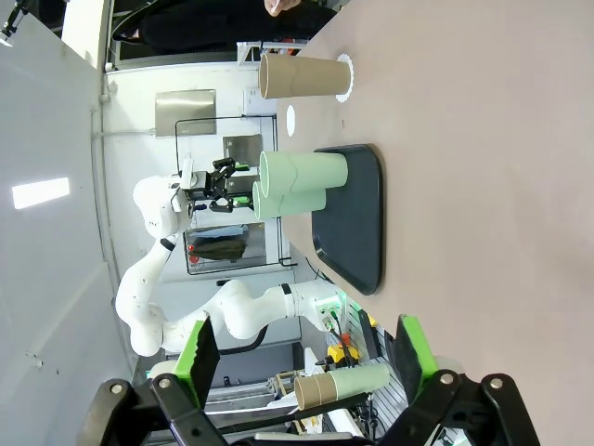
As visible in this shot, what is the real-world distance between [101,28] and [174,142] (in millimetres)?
1852

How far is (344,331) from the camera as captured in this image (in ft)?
3.50

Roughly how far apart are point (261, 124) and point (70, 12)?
10.019ft

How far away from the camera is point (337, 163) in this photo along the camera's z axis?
0.62 m

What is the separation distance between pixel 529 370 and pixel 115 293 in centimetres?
460.4

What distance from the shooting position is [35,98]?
201.9 cm

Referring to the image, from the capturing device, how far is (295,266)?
460.4cm

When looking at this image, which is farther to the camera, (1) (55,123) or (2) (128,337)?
(2) (128,337)

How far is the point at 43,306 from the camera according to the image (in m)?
2.17

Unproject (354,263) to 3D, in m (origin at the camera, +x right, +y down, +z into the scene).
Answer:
(0.108, 0.055, 0.651)

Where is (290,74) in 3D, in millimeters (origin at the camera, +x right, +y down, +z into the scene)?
(-14, -273, 530)

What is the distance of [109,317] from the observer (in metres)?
3.67

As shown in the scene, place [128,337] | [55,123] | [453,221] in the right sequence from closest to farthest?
[453,221]
[55,123]
[128,337]

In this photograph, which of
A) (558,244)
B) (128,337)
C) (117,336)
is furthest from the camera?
(128,337)

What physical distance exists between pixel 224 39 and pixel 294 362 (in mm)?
4823

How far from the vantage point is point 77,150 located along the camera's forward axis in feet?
9.85

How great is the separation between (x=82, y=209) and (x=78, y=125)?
0.92 m

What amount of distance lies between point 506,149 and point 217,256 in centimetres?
419.6

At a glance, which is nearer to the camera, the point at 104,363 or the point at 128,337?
the point at 104,363

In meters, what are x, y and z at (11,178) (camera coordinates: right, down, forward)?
(-2.099, -0.410, 1.787)

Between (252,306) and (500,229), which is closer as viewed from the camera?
(500,229)

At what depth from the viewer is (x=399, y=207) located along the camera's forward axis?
1.567 ft

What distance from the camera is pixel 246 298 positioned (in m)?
1.02
